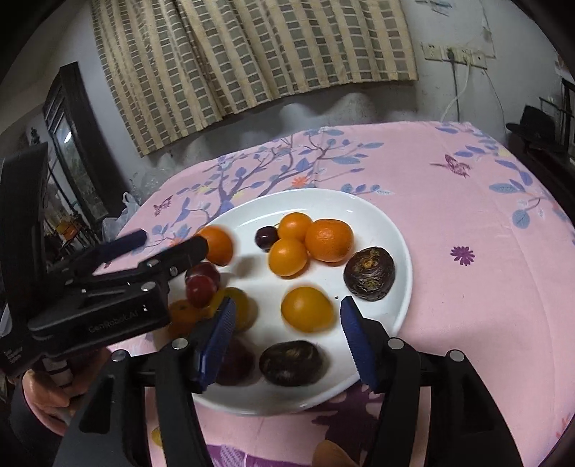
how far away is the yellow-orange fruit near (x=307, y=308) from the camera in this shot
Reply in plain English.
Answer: 15.4 cm, roughly.
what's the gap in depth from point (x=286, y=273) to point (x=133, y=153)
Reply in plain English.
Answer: Estimated 88.7 cm.
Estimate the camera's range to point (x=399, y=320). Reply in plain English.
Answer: Approximately 12.3 cm.
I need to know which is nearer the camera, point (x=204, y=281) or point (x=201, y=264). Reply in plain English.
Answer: Point (x=204, y=281) is the nearer one.
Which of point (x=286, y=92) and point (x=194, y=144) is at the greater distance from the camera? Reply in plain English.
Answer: It would be point (x=194, y=144).
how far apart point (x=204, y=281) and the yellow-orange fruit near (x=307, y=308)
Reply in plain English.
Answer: Looks like 9.4 cm.
